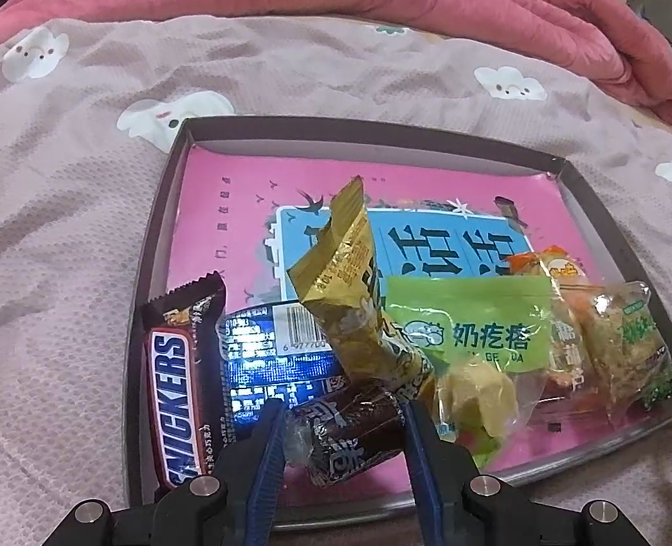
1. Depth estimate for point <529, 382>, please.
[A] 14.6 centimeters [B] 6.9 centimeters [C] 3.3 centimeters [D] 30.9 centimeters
[A]
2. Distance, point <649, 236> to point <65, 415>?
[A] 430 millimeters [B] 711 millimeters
[A]
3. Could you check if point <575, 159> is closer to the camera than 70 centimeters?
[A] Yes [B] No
[A]
